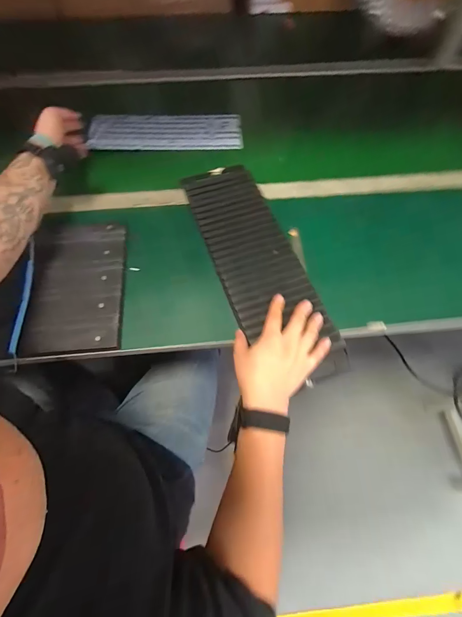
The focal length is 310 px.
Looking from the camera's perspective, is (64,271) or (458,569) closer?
(64,271)

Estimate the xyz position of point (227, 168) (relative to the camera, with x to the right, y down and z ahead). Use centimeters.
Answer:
(-0.8, -28.8, 63.4)

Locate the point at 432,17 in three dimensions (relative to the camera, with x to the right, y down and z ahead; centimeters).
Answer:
(53.5, -77.2, 81.6)

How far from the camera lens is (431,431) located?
3.827 feet

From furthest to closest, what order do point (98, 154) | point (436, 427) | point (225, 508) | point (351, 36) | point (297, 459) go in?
point (297, 459) → point (436, 427) → point (351, 36) → point (98, 154) → point (225, 508)

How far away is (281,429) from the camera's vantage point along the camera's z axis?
0.386 metres

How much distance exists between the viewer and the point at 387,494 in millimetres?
1124

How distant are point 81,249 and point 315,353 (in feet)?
1.435

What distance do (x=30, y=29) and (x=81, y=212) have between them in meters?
0.750

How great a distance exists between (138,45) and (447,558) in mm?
1816

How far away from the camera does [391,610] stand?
0.893m

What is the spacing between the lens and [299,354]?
16.82 inches

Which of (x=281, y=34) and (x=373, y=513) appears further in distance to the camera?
(x=373, y=513)

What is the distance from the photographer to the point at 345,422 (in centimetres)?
137.5

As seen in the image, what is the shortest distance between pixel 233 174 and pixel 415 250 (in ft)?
1.225

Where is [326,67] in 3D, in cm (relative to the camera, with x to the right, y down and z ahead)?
(26.4, -66.2, 84.6)

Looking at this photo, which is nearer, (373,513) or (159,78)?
(159,78)

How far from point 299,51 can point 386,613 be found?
5.710 feet

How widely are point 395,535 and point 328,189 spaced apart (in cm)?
111.8

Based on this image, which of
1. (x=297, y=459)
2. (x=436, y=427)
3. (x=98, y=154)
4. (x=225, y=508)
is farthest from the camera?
(x=297, y=459)

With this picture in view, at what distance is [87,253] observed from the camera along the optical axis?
0.548 metres

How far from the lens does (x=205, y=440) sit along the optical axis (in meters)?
0.611

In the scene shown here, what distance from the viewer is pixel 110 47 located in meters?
0.945
